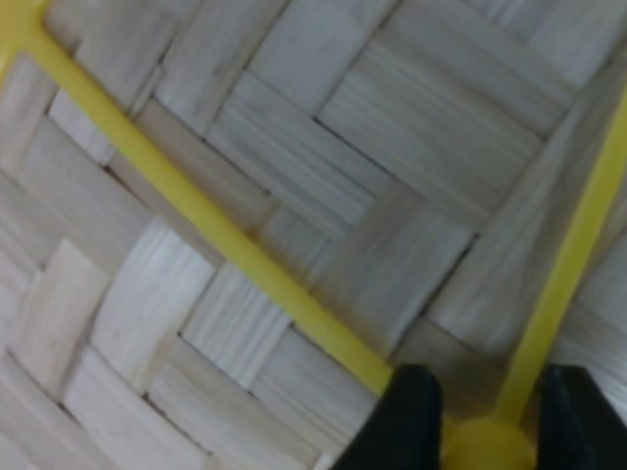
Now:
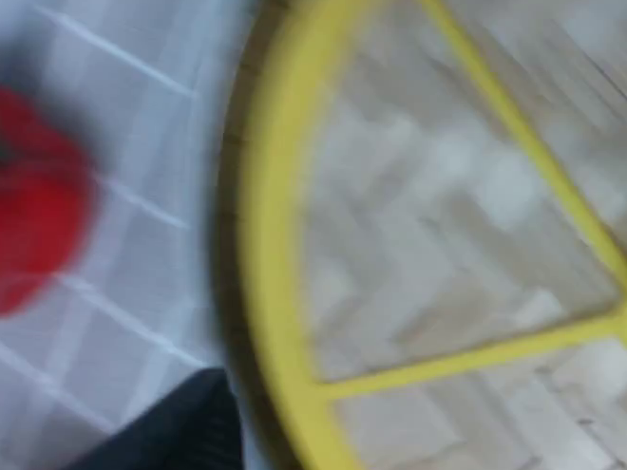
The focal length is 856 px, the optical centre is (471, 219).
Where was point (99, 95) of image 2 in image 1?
out of view
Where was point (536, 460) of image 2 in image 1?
out of view
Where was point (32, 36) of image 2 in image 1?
out of view
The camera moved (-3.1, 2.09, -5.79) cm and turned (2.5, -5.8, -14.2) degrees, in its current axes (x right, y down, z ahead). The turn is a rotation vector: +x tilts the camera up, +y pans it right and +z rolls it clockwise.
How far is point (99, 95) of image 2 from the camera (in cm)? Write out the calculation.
Match in image 1: out of view, so can't triangulate
Depth by eye ~ 30.9 cm
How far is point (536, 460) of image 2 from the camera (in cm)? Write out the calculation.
Match in image 1: out of view, so can't triangulate
Depth by eye ~ 21.5 cm
